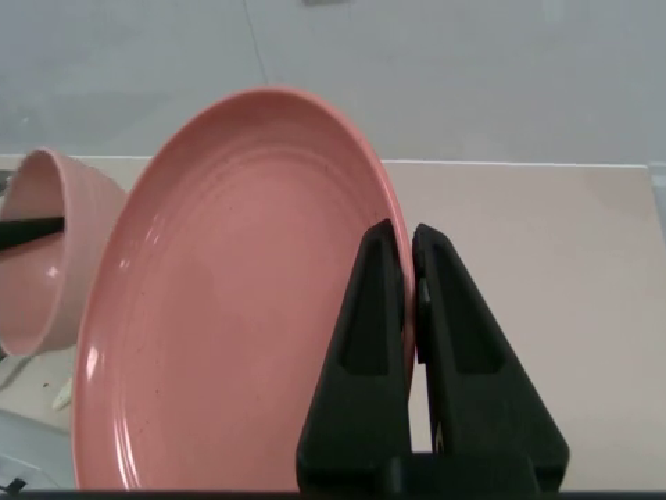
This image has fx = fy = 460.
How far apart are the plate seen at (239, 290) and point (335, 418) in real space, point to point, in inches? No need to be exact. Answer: around 4 in
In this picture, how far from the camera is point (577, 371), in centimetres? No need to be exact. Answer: around 38 cm
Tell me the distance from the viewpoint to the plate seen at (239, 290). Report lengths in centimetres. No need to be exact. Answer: around 18 cm
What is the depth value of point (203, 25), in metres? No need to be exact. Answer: around 0.76 m
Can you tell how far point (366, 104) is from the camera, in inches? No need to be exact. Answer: around 30 in
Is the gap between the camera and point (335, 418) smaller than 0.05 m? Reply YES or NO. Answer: NO
